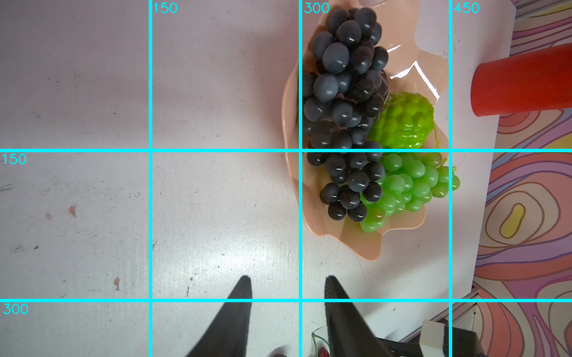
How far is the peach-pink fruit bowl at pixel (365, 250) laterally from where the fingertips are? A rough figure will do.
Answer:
right: 9 cm
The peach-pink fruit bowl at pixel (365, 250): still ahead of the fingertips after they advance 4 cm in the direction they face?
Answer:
yes
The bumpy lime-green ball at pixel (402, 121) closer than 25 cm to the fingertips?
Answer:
yes
